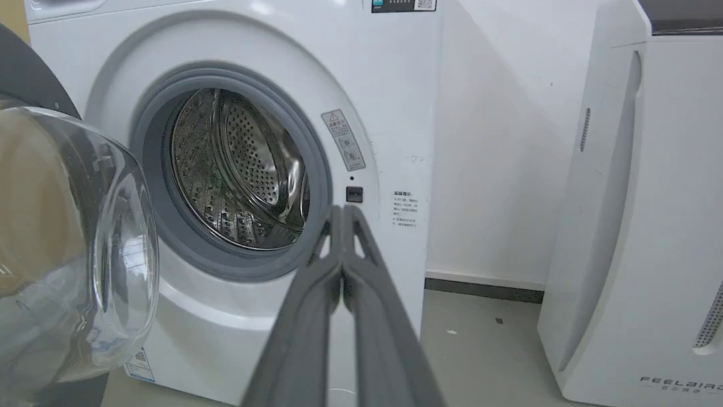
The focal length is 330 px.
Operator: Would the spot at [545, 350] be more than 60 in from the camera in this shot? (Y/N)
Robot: N.
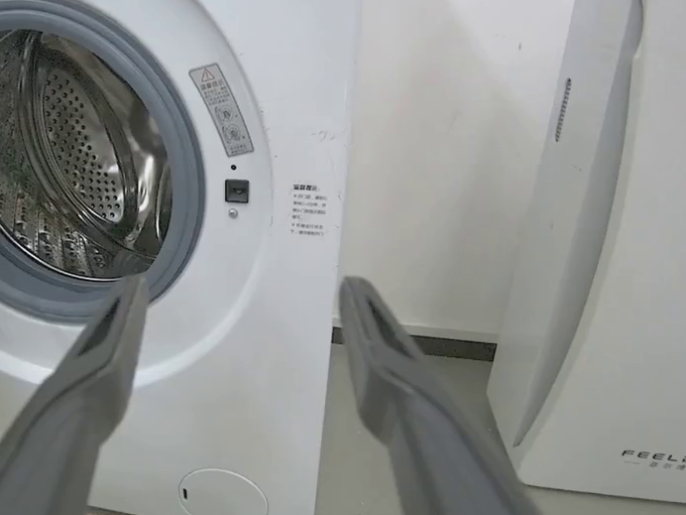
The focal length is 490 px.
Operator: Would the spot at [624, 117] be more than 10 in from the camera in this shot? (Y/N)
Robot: Y.
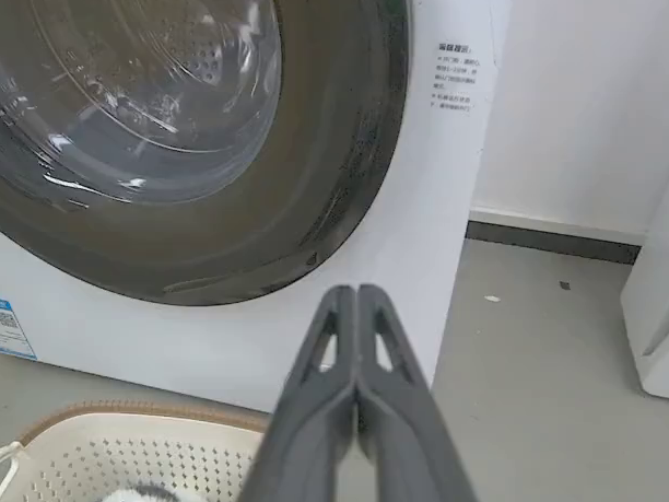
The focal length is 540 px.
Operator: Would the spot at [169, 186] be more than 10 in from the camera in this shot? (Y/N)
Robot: Y.
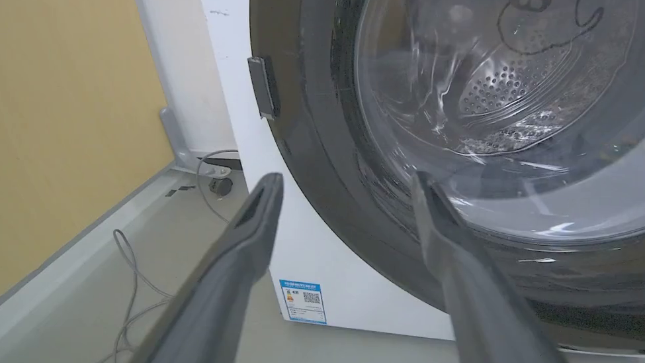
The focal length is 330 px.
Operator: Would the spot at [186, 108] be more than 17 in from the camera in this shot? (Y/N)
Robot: Y.
